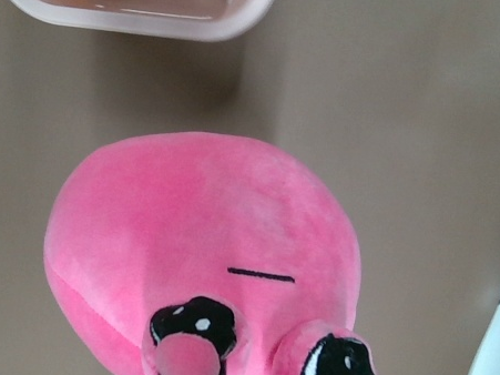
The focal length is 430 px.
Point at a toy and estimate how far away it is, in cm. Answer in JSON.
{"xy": [199, 249], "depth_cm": 19.4}
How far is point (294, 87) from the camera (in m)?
0.506
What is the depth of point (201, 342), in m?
0.152
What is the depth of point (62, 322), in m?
0.593
